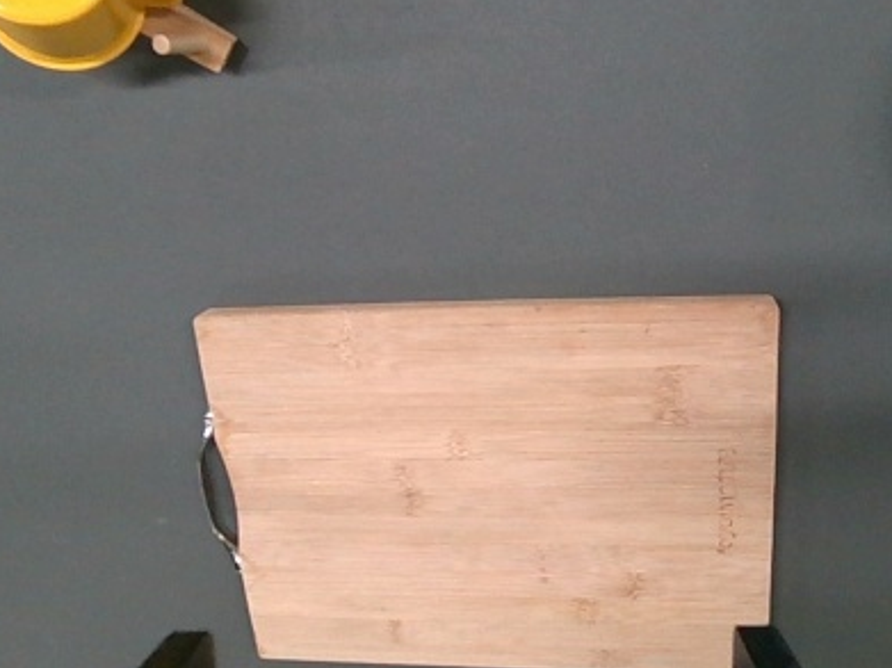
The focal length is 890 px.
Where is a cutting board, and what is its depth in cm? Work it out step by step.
Position in the image: (509, 484)
Edges: (231, 484), (772, 484)
Apparent span = 772 - 231 = 541 px
Actual span ≈ 32.5 cm
Depth = focal length × actual span / apparent span = 890 × 32.5 / 541 = 53.5 cm
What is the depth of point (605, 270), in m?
0.485
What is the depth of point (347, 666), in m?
0.592
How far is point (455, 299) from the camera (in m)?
0.501
